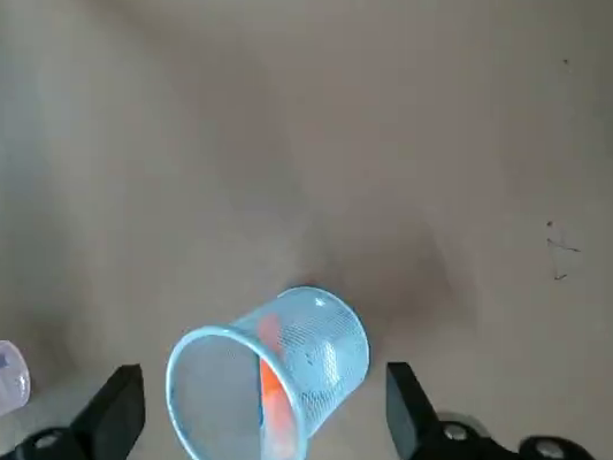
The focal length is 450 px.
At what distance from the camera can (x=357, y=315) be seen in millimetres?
296

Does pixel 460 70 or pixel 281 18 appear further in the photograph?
pixel 281 18

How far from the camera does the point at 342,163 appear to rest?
0.941ft

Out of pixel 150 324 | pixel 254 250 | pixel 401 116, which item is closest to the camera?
pixel 401 116

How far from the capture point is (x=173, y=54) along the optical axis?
340 mm

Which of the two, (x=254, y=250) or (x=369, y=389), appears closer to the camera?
(x=369, y=389)

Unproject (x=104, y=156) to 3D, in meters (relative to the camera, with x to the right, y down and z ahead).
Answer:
(-0.183, -0.066, 0.394)

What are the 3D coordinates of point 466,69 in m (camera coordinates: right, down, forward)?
(0.088, -0.089, 0.244)

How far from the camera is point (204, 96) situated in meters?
0.331

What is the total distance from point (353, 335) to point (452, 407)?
7.2 cm

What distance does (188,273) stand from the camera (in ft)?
1.194

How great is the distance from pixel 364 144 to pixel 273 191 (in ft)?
0.244

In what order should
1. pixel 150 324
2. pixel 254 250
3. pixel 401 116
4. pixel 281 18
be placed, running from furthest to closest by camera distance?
pixel 150 324, pixel 254 250, pixel 281 18, pixel 401 116

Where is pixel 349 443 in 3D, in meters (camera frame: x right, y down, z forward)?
(0.029, 0.148, 0.314)

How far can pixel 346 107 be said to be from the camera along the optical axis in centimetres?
28.0

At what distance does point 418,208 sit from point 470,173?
1.43 inches

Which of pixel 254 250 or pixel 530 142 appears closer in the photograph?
pixel 530 142

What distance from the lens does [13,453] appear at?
96 mm

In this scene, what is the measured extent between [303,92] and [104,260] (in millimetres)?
254

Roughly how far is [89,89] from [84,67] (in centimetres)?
2.1

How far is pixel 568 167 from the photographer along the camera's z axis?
22.9 centimetres

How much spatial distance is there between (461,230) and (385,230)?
0.045 meters

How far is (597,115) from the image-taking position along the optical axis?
8.67 inches
